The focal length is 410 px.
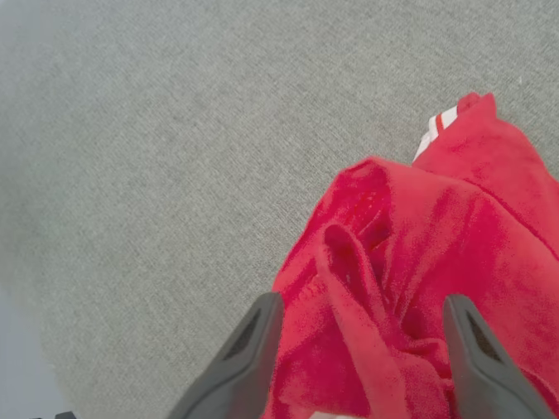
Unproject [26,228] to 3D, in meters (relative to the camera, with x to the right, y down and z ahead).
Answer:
(-0.160, 0.013, 0.293)

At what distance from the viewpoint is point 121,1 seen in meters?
0.325

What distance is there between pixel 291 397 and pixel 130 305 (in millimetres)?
136

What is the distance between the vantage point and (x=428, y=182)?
0.151 metres

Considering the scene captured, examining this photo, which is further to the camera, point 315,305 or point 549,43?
point 549,43

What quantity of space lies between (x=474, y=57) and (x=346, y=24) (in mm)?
77

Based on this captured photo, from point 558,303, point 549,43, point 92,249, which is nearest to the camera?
point 558,303

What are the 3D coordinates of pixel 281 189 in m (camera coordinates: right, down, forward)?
(0.002, -0.010, 0.217)

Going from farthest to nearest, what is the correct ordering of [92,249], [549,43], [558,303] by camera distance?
1. [92,249]
2. [549,43]
3. [558,303]

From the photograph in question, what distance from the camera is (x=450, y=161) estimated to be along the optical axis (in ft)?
0.542

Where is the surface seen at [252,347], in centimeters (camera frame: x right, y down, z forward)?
(-0.5, 2.9, 8.7)

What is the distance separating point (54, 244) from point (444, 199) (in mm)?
240

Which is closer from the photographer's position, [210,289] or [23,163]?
[210,289]

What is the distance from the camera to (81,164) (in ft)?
0.943

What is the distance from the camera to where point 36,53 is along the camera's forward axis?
13.46 inches

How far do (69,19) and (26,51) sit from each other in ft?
0.136

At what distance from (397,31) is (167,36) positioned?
15.3cm

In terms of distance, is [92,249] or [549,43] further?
[92,249]

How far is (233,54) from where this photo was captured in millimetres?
262

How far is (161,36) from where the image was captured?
0.293 meters

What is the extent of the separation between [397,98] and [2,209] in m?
0.268

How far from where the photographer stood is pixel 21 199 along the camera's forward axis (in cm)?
30.2

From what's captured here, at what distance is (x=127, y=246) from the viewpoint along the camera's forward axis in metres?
0.253
